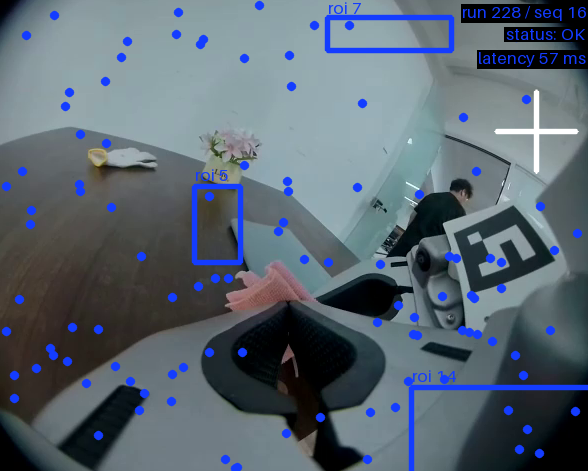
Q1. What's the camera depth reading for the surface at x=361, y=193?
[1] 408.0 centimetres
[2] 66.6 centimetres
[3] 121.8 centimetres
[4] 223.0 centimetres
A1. [3]

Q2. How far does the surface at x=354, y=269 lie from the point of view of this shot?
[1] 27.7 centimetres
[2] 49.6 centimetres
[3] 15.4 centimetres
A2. [3]

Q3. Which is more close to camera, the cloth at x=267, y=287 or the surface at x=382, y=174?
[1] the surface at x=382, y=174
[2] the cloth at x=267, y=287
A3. [2]

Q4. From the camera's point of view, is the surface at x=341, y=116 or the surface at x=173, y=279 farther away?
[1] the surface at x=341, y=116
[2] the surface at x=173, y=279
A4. [1]

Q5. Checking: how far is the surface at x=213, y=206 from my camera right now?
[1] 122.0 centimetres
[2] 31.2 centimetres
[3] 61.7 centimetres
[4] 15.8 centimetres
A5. [2]

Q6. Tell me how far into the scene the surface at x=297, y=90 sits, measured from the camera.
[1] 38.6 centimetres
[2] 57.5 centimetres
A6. [2]

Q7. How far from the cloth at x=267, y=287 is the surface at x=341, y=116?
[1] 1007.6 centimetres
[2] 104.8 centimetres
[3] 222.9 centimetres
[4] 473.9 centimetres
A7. [2]

